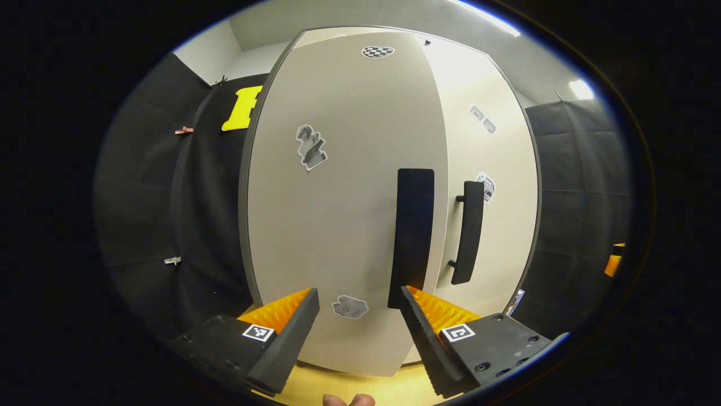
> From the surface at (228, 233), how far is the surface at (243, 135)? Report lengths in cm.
50.3
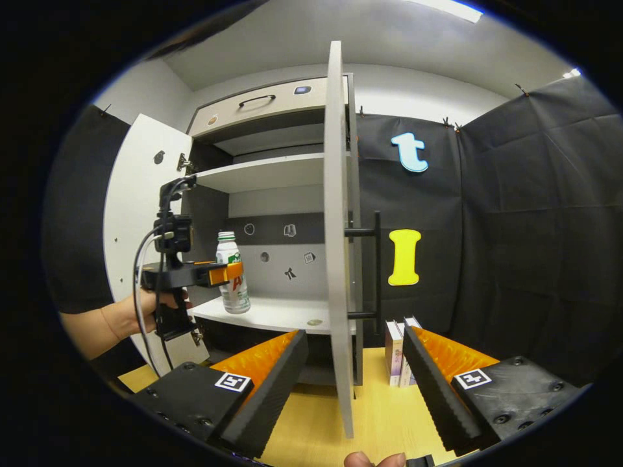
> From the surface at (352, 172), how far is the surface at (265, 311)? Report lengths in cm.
49.7
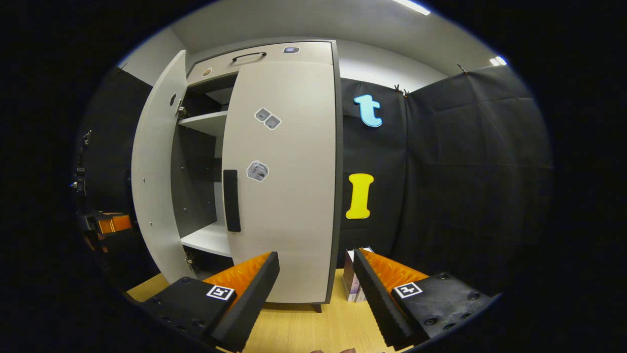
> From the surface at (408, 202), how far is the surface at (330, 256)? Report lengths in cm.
84.8
